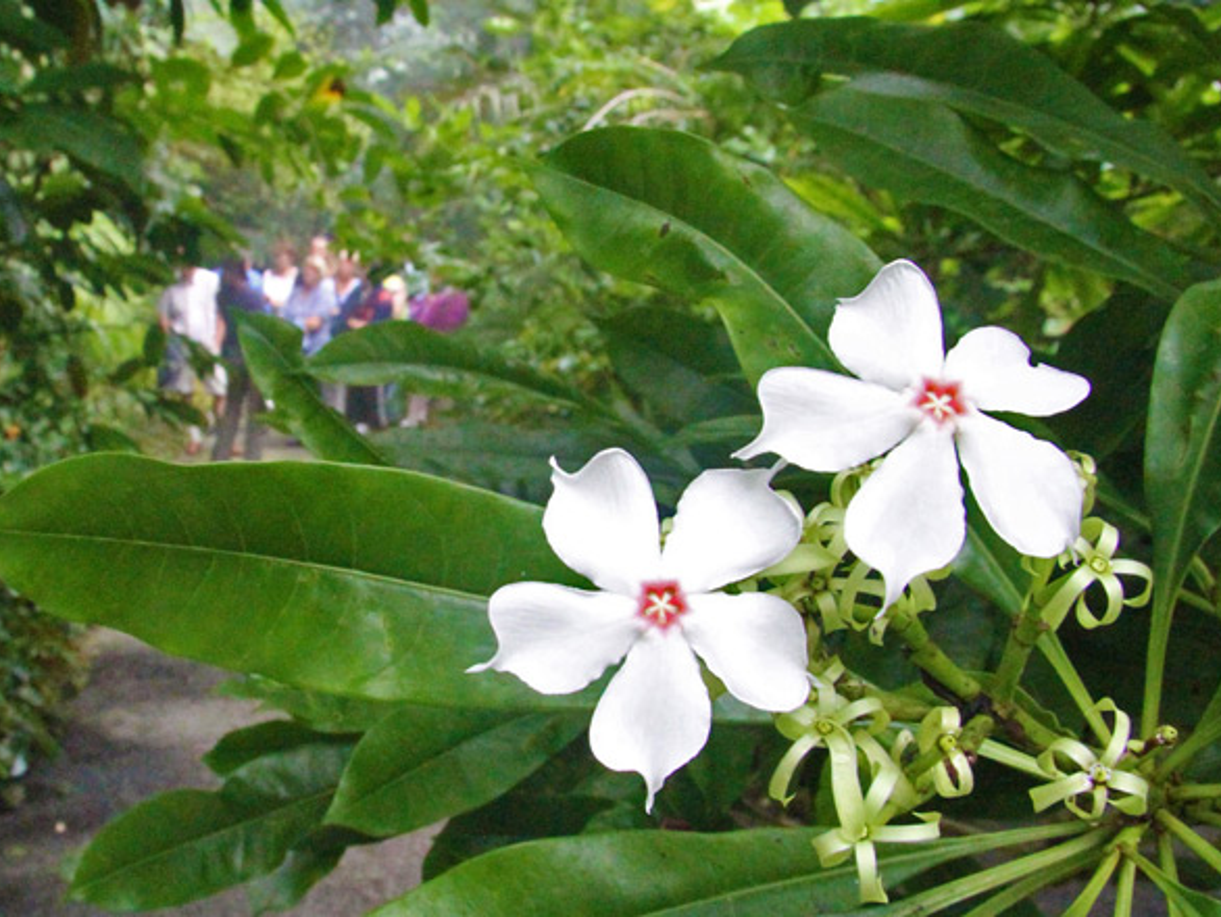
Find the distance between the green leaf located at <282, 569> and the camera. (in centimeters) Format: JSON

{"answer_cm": 35.0}

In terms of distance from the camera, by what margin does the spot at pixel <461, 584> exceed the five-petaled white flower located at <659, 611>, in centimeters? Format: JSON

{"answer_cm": 5.6}

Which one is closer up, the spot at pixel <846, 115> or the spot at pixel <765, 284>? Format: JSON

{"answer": "spot at pixel <765, 284>"}

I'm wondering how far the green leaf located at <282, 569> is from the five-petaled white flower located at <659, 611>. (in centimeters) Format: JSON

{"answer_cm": 8.9}

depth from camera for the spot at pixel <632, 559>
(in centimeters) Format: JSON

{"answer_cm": 30.1}

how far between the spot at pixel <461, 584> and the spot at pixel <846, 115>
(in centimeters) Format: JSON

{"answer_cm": 21.3}

